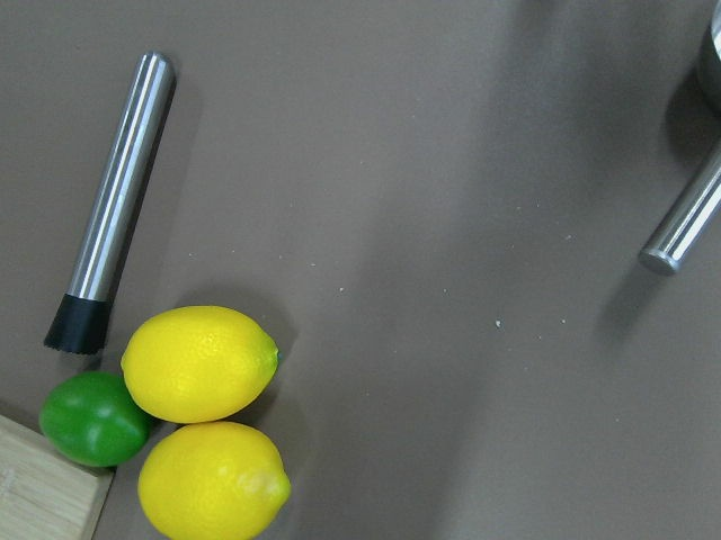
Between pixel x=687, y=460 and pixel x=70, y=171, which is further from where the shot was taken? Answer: pixel x=70, y=171
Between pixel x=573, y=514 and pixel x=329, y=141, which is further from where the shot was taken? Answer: pixel x=329, y=141
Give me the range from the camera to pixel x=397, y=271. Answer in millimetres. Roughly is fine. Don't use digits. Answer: three hundred twenty-three millimetres
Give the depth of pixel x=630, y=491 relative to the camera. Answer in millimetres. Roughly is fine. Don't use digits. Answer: two hundred eighty-eight millimetres
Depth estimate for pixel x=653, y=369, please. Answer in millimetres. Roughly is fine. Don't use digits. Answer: two hundred ninety-two millimetres
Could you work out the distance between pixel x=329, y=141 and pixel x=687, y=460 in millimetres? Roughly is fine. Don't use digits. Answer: two hundred eighty-one millimetres
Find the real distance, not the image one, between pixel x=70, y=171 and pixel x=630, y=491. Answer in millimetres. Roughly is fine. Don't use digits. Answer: four hundred fourteen millimetres
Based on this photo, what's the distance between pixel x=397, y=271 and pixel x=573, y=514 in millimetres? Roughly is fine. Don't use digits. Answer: one hundred seventy millimetres
